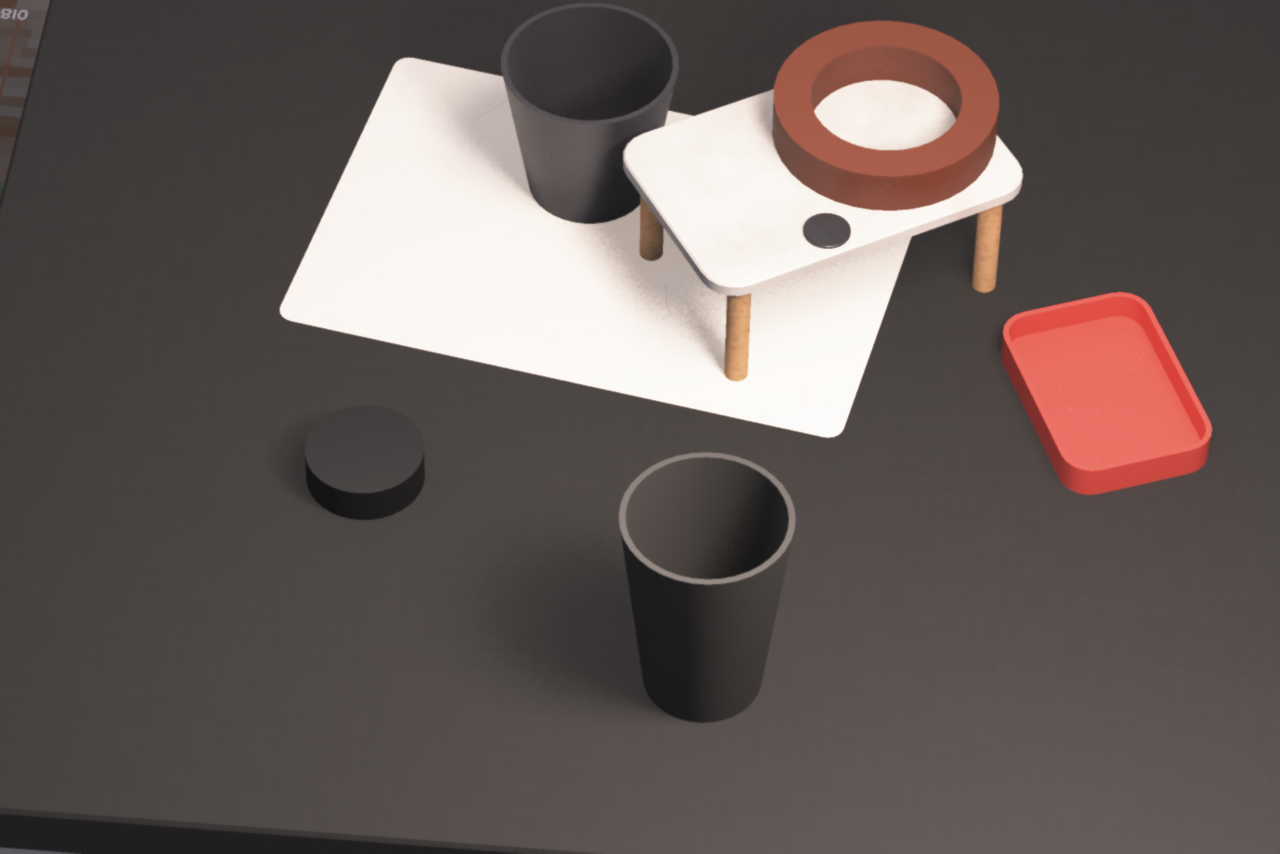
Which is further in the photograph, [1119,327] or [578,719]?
[1119,327]

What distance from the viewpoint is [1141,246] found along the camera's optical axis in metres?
2.554

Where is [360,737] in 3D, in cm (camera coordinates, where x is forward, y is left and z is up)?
(232.8, 13.1, -14.6)

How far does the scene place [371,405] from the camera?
8.021ft

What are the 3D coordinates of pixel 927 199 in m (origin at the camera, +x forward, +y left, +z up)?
(2.461, -0.143, 0.113)

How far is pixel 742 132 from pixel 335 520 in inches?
11.42

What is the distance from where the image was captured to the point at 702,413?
97.28 inches

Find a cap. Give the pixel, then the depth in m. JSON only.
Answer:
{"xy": [365, 462], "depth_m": 2.419}

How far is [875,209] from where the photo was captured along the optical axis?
246.2 centimetres

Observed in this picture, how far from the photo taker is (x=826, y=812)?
2.300 metres

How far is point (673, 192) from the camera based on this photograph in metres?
2.470

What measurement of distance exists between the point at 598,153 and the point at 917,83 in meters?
0.167

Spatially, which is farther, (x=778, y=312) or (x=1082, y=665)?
(x=778, y=312)

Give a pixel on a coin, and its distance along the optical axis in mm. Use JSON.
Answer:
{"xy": [826, 230], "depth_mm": 2450}

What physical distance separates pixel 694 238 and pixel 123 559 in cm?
32.2

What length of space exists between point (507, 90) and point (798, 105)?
0.495 feet

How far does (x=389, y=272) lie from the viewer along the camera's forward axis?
2.535 metres

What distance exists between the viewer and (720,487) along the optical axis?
90.89 inches
